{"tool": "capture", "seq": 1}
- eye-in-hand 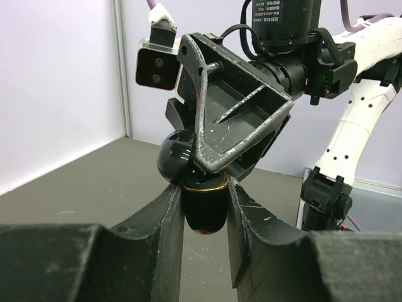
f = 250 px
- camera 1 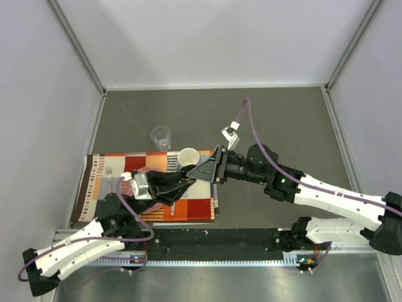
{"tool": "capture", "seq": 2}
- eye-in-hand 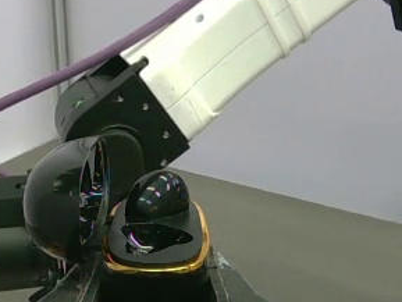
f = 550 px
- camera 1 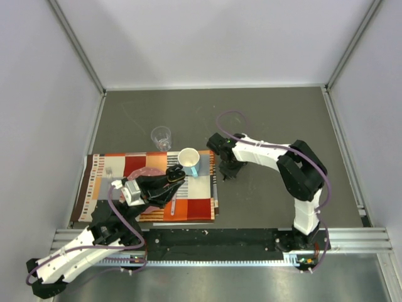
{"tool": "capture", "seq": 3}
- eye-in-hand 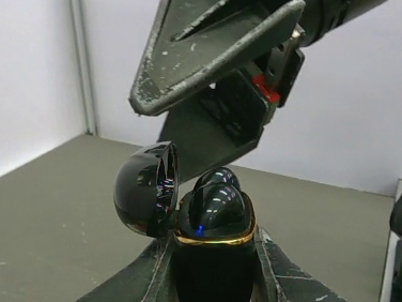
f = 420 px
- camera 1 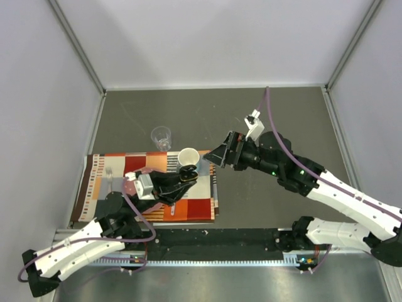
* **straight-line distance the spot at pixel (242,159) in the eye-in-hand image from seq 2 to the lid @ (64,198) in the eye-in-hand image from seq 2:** 83 centimetres
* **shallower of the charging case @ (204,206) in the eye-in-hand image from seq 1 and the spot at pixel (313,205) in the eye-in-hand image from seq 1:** the charging case @ (204,206) in the eye-in-hand image from seq 1
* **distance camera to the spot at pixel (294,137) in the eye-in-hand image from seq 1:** 80 centimetres
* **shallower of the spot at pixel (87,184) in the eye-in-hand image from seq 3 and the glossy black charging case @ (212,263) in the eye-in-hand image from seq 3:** the glossy black charging case @ (212,263) in the eye-in-hand image from seq 3
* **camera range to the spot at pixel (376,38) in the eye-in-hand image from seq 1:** 34 centimetres
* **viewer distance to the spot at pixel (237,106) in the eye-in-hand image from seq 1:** 16 centimetres
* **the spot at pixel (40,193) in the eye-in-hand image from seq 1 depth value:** 64 centimetres
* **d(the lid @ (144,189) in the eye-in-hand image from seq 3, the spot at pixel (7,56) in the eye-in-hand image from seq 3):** 84 centimetres
